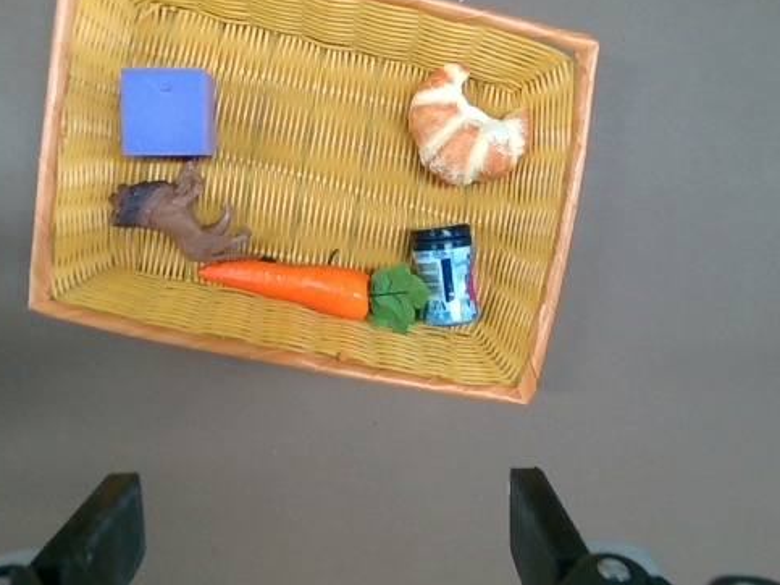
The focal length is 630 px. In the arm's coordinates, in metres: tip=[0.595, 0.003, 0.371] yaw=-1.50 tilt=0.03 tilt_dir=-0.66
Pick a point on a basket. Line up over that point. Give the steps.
Basket: at (318, 58)
Where the gripper would land: (344, 286)
Offset right in the picture ~ -0.019 m
Offset up in the picture ~ 0.186 m
Picture right, in the arm's axes = (cos(yaw), sin(yaw)) = (cos(-1.50), sin(-1.50)) = (0.071, -0.997)
Picture up, in the arm's axes = (-sin(yaw), cos(yaw)) = (0.997, 0.071)
Move = offset right * picture right + offset up * picture up = -0.019 * (0.071, -0.997) + 0.186 * (0.997, 0.071) = (0.184, 0.032) m
Target = tip + move = (0.595, 0.003) + (0.184, 0.032) = (0.779, 0.035) m
Length of the move = sqrt(0.184**2 + 0.032**2) = 0.187 m
Lined up to begin with (within 0.02 m)? 0.187 >= 0.02, so no
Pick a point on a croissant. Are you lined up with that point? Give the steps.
Croissant: at (469, 147)
Where the gripper would land: (344, 286)
Offset right in the picture ~ 0.098 m
Offset up in the picture ~ 0.108 m
Picture right, in the arm's axes = (cos(yaw), sin(yaw)) = (cos(-1.50), sin(-1.50)) = (0.071, -0.997)
Picture up, in the arm's axes = (-sin(yaw), cos(yaw)) = (0.997, 0.071)
Move = offset right * picture right + offset up * picture up = 0.098 * (0.071, -0.997) + 0.108 * (0.997, 0.071) = (0.115, -0.090) m
Target = tip + move = (0.595, 0.003) + (0.115, -0.090) = (0.710, -0.087) m
Length of the move = sqrt(0.115**2 + (-0.090)**2) = 0.146 m
Lined up (within 0.02 m)? 0.146 >= 0.02, so no
